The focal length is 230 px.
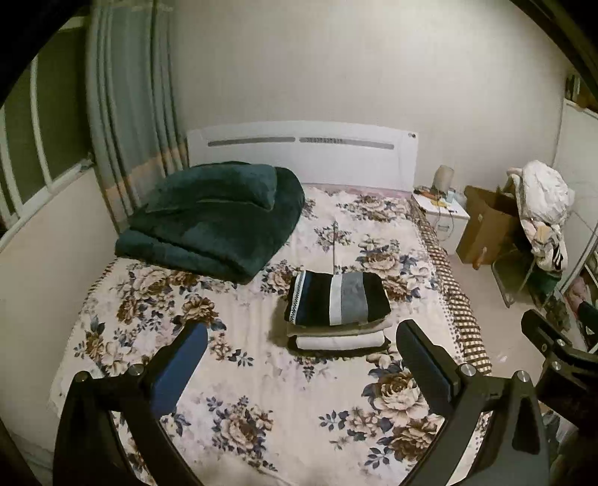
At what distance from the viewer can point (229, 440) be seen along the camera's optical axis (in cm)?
42.9

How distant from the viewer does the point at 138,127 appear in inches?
37.31

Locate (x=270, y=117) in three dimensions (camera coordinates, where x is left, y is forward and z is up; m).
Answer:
(0.210, 1.373, 0.923)

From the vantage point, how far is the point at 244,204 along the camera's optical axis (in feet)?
3.342

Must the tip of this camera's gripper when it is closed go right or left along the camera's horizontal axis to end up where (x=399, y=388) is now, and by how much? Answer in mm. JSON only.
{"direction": "right", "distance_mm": 285}

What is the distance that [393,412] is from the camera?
0.485m

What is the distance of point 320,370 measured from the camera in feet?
1.990

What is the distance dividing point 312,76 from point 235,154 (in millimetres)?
778

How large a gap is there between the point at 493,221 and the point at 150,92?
2.479 meters

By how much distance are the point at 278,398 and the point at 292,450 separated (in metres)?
0.159

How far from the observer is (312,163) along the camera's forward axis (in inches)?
59.79

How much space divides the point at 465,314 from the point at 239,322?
0.845 meters

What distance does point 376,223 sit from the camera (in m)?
1.179

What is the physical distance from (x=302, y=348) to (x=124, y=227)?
4.023 ft

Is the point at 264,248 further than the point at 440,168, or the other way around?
the point at 440,168

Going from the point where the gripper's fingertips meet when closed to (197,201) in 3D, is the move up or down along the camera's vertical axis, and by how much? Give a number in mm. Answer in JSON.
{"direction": "up", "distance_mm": 272}

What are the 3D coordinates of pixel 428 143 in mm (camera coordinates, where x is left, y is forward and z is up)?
(-938, 1368, 803)

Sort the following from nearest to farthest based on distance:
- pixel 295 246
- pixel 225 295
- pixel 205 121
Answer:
pixel 225 295, pixel 295 246, pixel 205 121

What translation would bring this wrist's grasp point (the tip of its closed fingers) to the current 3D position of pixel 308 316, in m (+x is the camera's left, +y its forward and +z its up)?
(-0.020, 0.480, -0.137)

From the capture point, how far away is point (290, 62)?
111.5 centimetres

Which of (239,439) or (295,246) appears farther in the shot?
(295,246)

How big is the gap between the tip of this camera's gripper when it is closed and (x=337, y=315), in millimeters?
502

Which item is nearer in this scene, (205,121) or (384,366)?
(384,366)

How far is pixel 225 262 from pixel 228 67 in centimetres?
133.0

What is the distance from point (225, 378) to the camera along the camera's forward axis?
1.894 ft

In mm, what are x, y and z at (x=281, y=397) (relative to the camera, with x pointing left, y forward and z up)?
(52, 542, -399)

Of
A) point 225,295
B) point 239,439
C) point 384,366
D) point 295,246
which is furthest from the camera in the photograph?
point 295,246
